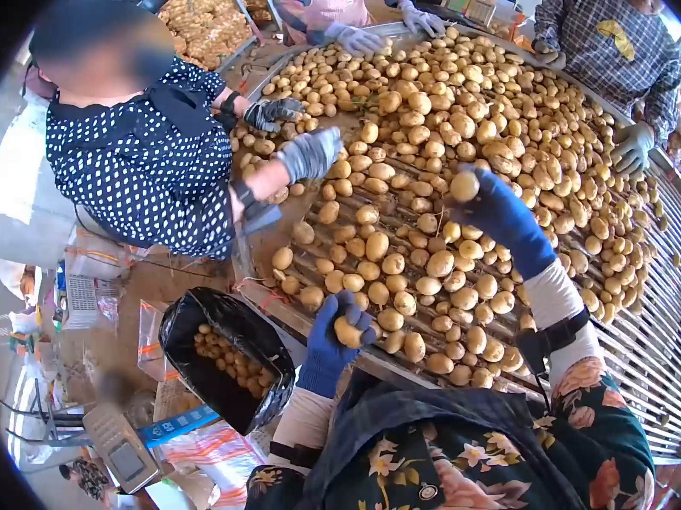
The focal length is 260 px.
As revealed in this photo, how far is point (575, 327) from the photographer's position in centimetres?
22.4

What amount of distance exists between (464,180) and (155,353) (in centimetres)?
126.2

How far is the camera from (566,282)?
0.805 feet

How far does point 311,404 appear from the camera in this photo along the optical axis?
33.9cm

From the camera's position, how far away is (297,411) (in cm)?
32.7

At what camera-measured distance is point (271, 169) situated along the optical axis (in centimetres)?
40.8

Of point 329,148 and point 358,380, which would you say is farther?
point 358,380

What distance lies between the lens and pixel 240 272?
496mm

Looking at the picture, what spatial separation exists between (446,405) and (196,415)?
84.8cm

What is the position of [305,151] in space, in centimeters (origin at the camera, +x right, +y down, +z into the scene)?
(-6.0, -17.3, 41.1)

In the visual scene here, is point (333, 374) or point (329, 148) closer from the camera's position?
point (333, 374)

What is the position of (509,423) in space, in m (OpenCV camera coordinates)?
(0.160, 0.163, 0.172)

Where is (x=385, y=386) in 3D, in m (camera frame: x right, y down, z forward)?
(0.084, 0.256, 0.456)

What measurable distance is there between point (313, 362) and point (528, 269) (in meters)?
0.343

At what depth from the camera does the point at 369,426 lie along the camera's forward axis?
228 mm

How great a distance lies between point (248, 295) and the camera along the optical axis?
483 millimetres

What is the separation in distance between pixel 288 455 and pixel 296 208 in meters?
0.469

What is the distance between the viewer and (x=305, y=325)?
1.447 feet

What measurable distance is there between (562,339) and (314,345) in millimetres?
358

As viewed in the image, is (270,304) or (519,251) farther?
(270,304)

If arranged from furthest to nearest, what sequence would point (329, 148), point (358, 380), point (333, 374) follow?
point (358, 380)
point (329, 148)
point (333, 374)

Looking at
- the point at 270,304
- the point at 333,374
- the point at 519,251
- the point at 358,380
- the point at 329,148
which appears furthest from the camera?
the point at 358,380

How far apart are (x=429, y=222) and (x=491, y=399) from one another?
12.40 inches
